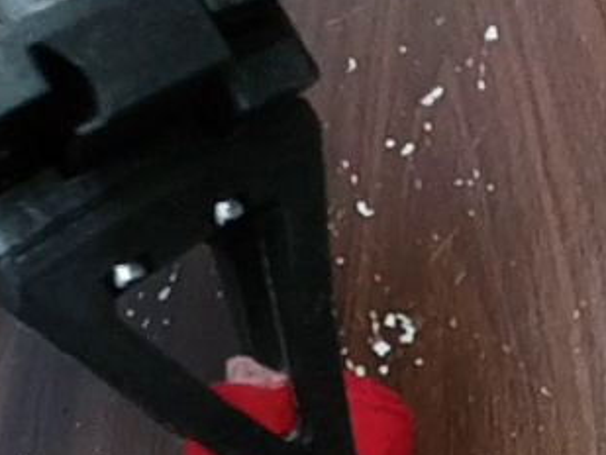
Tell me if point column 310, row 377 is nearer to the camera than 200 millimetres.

Yes.

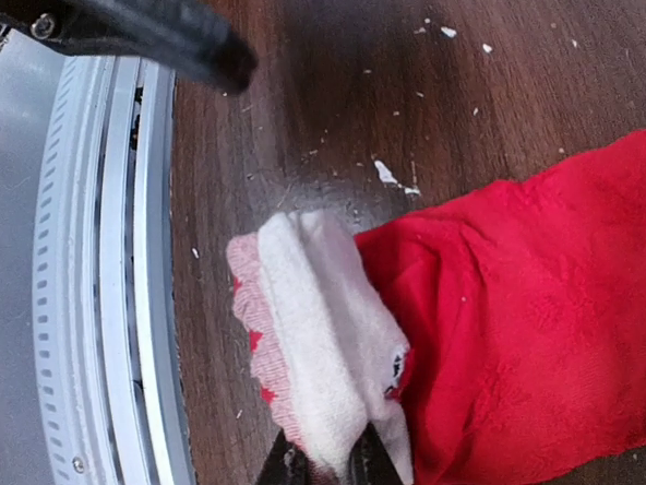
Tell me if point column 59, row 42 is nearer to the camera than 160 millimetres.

Yes.

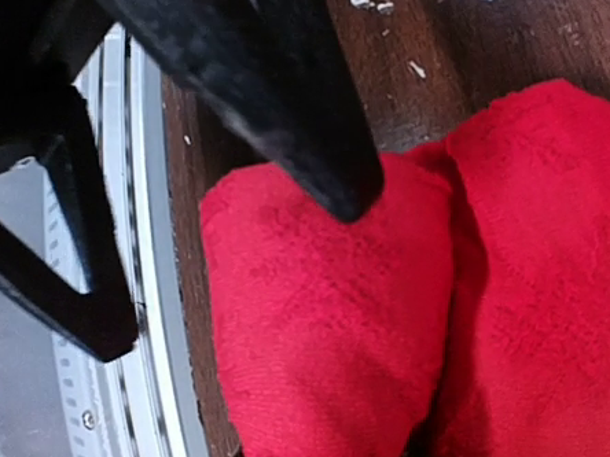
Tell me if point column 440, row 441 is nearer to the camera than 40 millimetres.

No.

